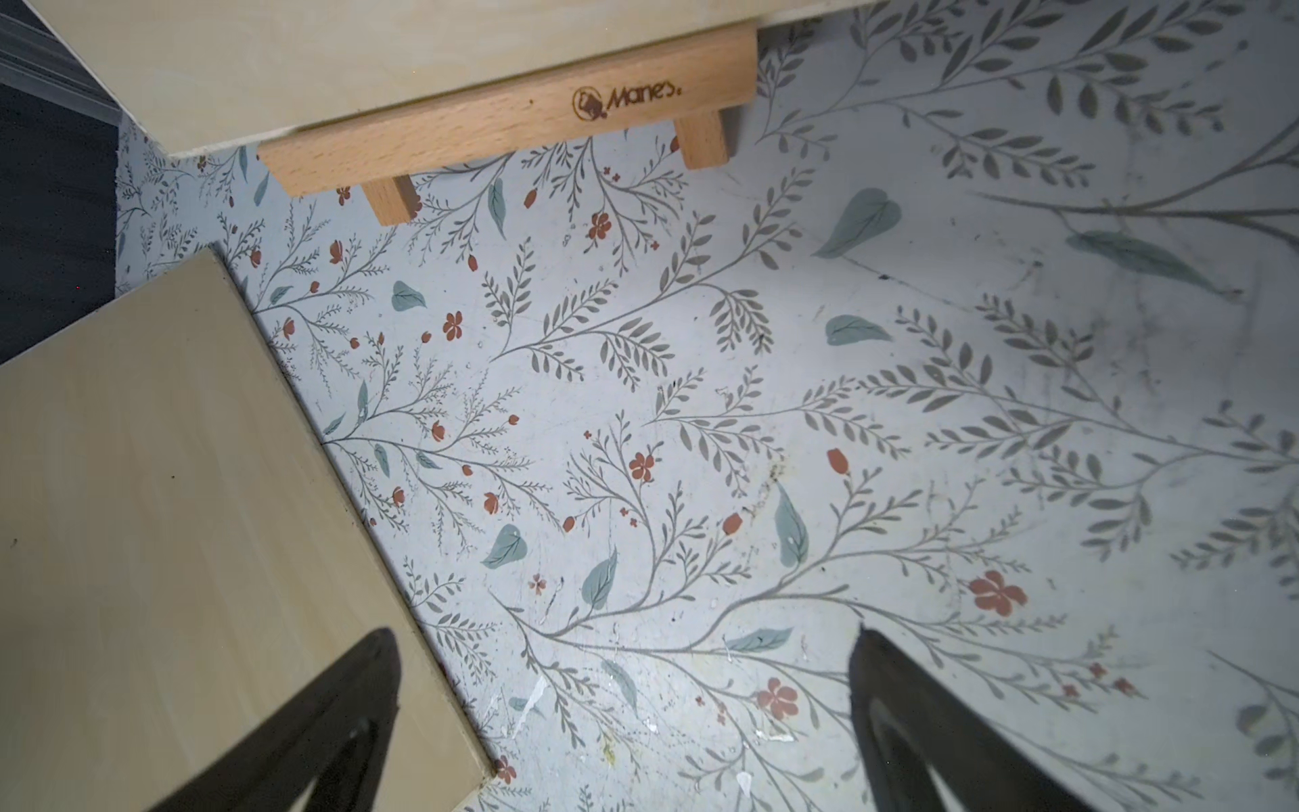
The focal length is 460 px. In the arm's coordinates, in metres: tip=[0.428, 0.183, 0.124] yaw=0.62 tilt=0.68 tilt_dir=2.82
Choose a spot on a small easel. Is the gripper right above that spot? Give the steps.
Small easel: at (505, 120)
Spot straight below the gripper: (745, 542)
Gap right in the image ~ -0.067 m
Gap up in the image ~ 0.150 m
Image right, in the arm's axes = (cos(yaw), sin(yaw)) = (cos(0.62), sin(0.62)) = (0.814, 0.581)
Image up, in the arm's axes = (-sin(yaw), cos(yaw)) = (-0.581, 0.814)
Move = gap right * image right + gap up * image up = -0.067 * (0.814, 0.581) + 0.150 * (-0.581, 0.814) = (-0.142, 0.083) m
Goal = tip + move = (0.428, 0.183) + (-0.142, 0.083) = (0.286, 0.266) m
Length of the move = sqrt((-0.142)**2 + 0.083**2) = 0.164 m
Lined up (within 0.02 m)? 0.164 >= 0.02, so no
